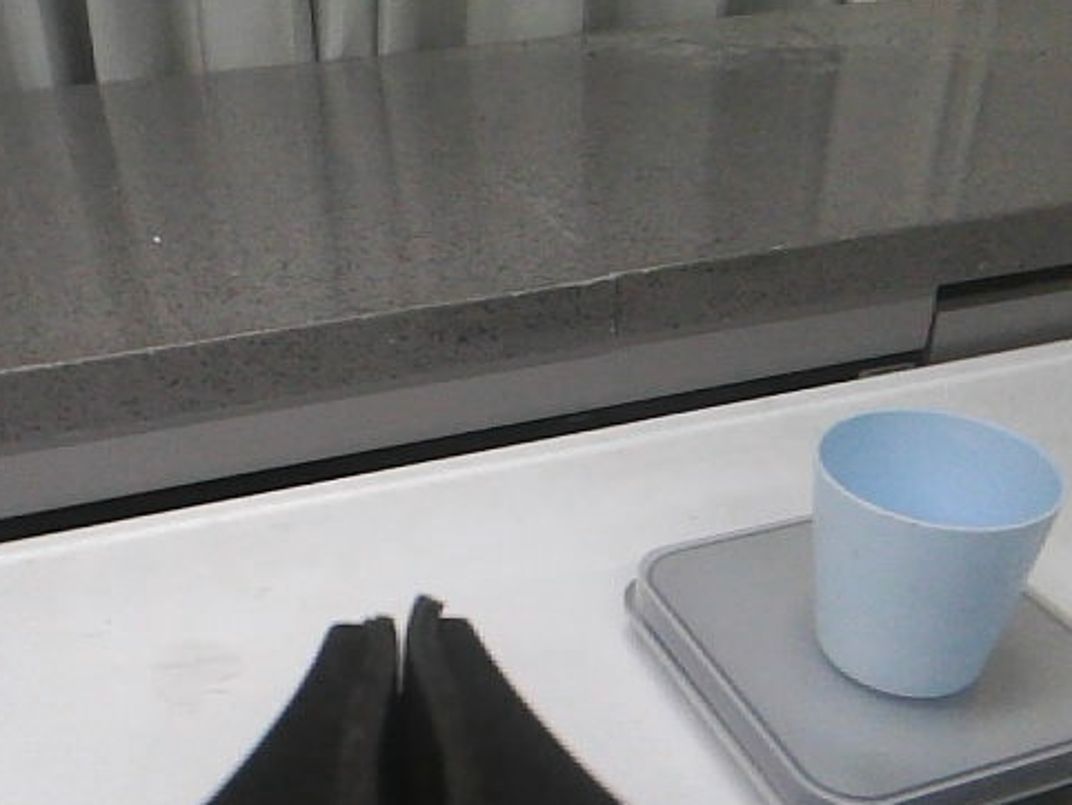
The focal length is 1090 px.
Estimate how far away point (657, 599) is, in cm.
44.1
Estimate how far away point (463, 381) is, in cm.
59.9
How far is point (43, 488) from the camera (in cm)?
56.3
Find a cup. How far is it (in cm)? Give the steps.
Location: (937, 501)
Edges: (912, 697), (947, 414)
Span in pixels = √((947 - 912)² + (697 - 414)²) = 285 px
Real span ≈ 9.9 cm
Depth = focal length · real span / span in pixels = 1090 · 9.9 / 285 = 37.9 cm
